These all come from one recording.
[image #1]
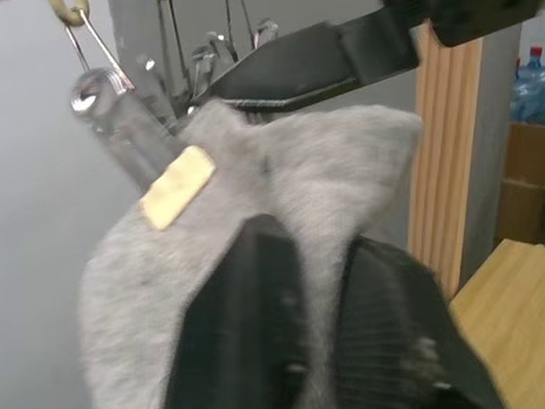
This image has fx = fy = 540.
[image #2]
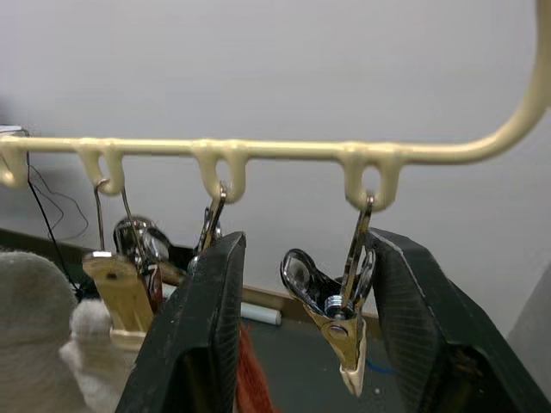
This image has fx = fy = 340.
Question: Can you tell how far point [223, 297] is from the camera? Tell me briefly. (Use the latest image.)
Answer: Measured from the camera, point [223, 297] is 70mm away.

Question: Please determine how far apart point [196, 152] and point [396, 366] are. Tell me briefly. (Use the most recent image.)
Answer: Point [196, 152] and point [396, 366] are 82mm apart.

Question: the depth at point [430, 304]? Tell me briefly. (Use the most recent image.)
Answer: The distance between the lens and point [430, 304] is 65mm.

